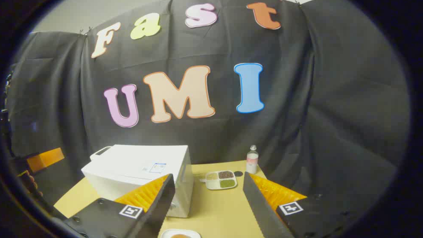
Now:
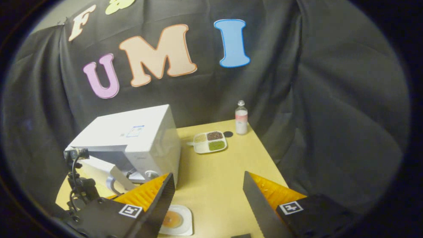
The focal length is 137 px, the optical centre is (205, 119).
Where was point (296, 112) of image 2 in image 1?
[303, 151]
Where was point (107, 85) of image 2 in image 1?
[127, 115]
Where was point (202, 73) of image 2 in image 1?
[220, 117]
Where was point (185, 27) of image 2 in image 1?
[207, 69]
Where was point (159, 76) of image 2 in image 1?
[179, 116]
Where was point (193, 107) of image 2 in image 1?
[208, 146]
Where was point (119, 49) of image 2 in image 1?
[143, 82]
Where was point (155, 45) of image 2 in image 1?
[178, 85]
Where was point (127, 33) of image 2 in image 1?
[152, 66]
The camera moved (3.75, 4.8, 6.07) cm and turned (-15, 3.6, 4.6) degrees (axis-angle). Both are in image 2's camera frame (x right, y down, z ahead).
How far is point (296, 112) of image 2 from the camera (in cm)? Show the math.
In image 1: (303, 151)
Lens distortion: too large to triangulate
Depth ≈ 71.6 cm
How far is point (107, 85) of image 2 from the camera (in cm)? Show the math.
In image 1: (127, 115)
Lens distortion: too large to triangulate
Depth ≈ 61.4 cm
